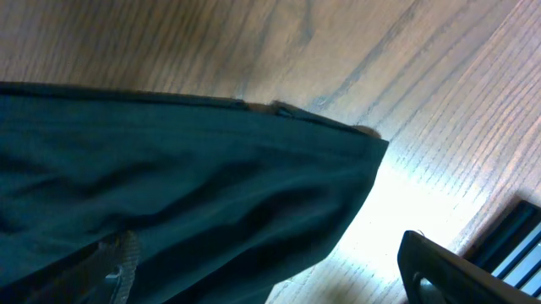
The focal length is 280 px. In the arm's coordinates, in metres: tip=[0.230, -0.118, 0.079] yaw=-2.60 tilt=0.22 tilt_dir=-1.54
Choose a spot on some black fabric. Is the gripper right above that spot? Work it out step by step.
Black fabric: at (235, 185)
Going straight down, the gripper lands at: (253, 171)
Gap right in the picture ≈ -0.012 m
Gap up in the picture ≈ -0.010 m
Picture right, in the arm's axes = (cos(yaw), sin(yaw)) = (cos(-2.60), sin(-2.60)) = (-0.857, -0.516)
Picture up, in the arm's axes = (-sin(yaw), cos(yaw)) = (0.516, -0.857)
Move = gap right × picture right + gap up × picture up = -0.012 × (-0.857, -0.516) + (-0.010) × (0.516, -0.857) = (0.005, 0.015) m
New position = tip + move = (0.230, -0.118) + (0.005, 0.015) = (0.235, -0.103) m
Distance to move = √(0.005² + 0.015²) = 0.016 m
Lined up (within 0.02 m)? 0.016 < 0.02, so yes
